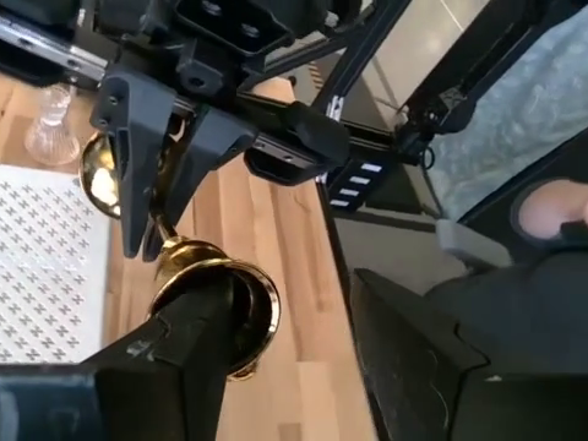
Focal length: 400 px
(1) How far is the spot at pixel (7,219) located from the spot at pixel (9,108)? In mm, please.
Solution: 336
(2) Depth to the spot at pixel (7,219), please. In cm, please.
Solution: 30
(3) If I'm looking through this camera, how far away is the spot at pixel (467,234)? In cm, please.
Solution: 110
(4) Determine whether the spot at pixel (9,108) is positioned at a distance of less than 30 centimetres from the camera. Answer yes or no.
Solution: no
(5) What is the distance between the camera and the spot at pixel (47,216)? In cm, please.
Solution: 31
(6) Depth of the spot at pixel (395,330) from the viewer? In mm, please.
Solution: 80
